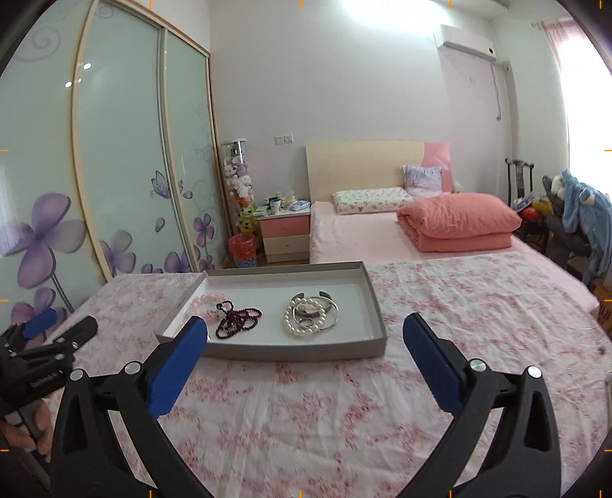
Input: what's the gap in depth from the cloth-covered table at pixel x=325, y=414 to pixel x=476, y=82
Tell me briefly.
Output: 1.44 m behind.
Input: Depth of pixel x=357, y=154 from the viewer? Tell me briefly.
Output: I'd say 2.05 m.
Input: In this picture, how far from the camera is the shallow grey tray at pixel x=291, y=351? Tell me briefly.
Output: Roughly 0.26 m from the viewpoint.
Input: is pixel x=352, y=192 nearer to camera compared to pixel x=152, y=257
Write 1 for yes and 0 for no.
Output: 0
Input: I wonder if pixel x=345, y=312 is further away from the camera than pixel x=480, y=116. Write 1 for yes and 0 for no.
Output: 0
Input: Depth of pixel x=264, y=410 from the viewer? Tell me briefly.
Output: Roughly 0.21 m.
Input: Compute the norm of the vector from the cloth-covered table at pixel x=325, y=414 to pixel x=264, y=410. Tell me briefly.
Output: I get 0.07 m.
